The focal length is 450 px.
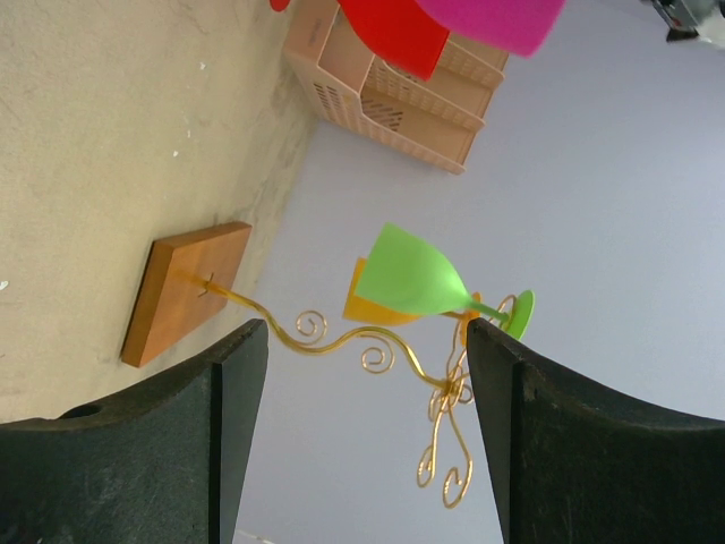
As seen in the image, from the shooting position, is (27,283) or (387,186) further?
(387,186)

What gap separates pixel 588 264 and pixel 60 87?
32.86 inches

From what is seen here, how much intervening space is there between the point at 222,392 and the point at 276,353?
0.787 meters

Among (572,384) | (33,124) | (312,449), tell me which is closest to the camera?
(572,384)

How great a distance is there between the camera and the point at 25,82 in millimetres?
203

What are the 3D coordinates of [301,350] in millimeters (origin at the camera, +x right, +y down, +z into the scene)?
(-77, 82, 500)

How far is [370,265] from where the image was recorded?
434 millimetres

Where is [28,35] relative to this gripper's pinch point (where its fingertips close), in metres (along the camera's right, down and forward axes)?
(-0.151, -0.124, 0.047)

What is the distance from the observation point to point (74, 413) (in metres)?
0.074

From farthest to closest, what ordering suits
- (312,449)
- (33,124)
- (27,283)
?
(312,449)
(27,283)
(33,124)

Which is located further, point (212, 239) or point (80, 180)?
point (212, 239)

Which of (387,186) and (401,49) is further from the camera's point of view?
(387,186)

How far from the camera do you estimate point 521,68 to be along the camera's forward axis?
0.795m

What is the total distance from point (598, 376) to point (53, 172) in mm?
905

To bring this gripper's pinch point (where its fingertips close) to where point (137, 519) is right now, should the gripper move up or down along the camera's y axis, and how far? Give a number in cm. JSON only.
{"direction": "down", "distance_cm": 2.2}

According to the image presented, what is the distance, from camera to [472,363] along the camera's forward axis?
0.142 metres

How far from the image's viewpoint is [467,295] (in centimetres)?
46.8

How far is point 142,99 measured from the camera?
288 millimetres

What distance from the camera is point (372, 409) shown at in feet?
2.867

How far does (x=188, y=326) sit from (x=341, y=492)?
22.57 inches

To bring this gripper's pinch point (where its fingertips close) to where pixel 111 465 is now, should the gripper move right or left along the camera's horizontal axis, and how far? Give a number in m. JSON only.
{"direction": "left", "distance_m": 0.034}

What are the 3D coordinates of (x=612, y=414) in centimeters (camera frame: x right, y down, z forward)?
(3.9, 2.2, 7.0)

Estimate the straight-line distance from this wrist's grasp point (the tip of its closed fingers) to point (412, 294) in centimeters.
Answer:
29.2

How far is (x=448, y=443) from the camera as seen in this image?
0.869 meters

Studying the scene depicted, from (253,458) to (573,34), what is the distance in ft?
3.294

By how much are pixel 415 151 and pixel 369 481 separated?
0.643 metres

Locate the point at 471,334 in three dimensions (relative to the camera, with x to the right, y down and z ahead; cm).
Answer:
(3.3, 1.8, 14.4)
